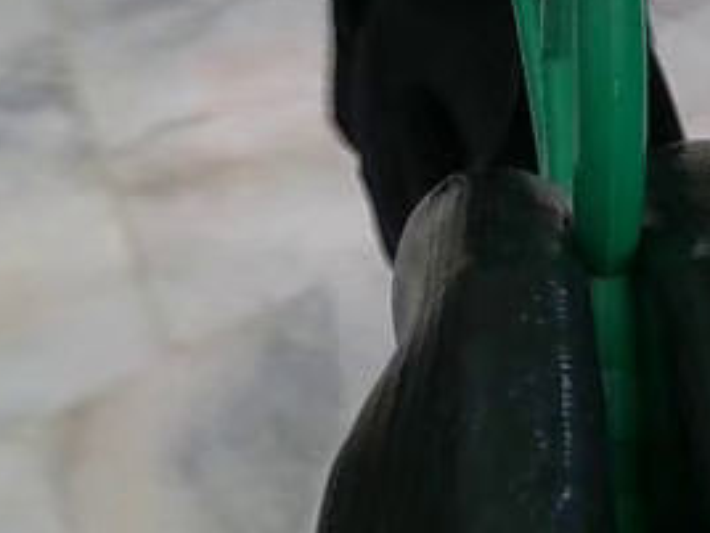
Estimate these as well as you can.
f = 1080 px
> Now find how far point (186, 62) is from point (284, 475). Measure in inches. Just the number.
14.8
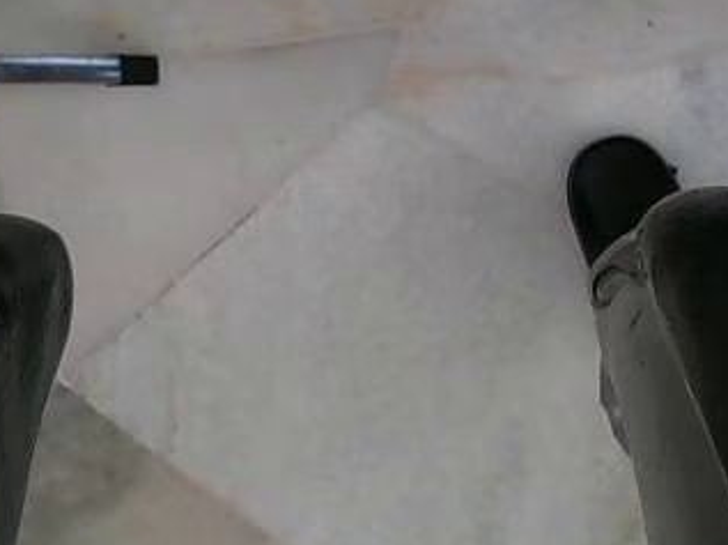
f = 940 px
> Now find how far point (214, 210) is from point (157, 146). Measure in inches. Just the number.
2.5
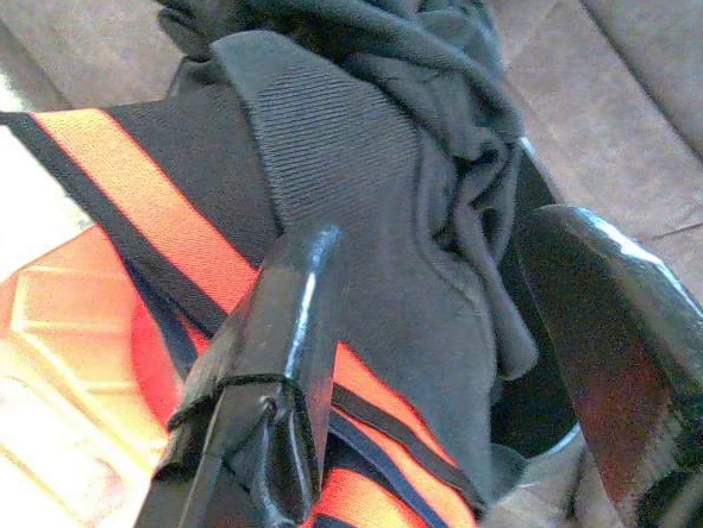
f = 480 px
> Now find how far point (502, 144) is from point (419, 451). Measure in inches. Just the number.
5.0
